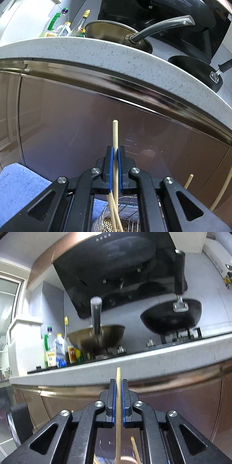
Of pixel column 137, row 173 and pixel column 66, row 56, is the latter farther from the camera? Write 1 for yes and 0 for no.
Answer:
1
In this image, is the pale wooden chopstick at pixel column 115, row 132 over 20 cm away from the camera? Write 1 for yes and 0 for no.
Answer:
0
Compute the depth difference, pixel column 180, row 48 minus pixel column 173, row 158.
Answer:
~37.9 cm
Check whether pixel column 105, row 210 lies at a greater depth than pixel column 127, row 160. Write 1 for yes and 0 for no.
Answer:
1
How far from the camera would you say pixel column 180, row 57 is?
Answer:
~34.1 cm
